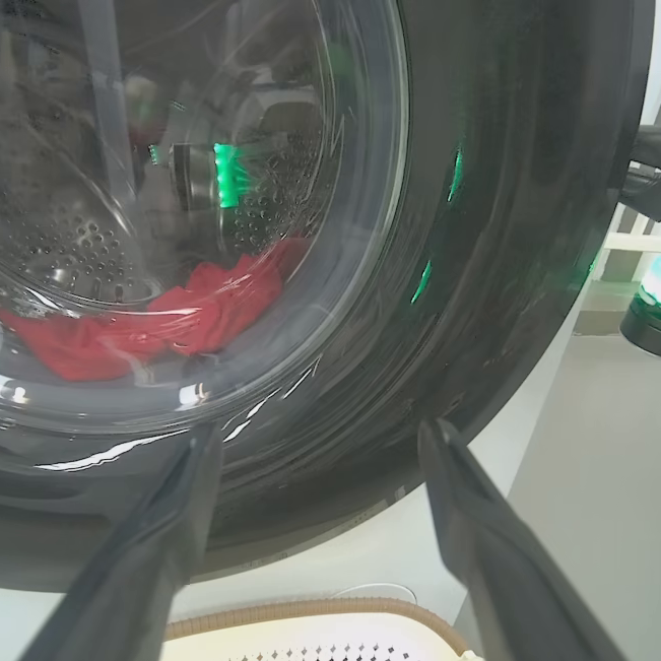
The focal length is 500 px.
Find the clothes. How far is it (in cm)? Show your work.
Position in the image: (156, 325)
Opposite edges: (30, 346), (281, 290)
Span in the image = sqrt((281 - 30)**2 + (346 - 290)**2) = 257 px
Physical span ~ 16.7 cm
Depth = focal length * physical span / span in the image = 500 * 16.7 / 257 = 32.5 cm
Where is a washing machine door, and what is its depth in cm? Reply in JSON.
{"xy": [513, 254], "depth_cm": 25.0}
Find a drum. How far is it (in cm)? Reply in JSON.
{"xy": [75, 244], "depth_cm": 31.0}
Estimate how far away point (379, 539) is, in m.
0.398
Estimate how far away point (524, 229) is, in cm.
24.3
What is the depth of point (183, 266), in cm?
32.7
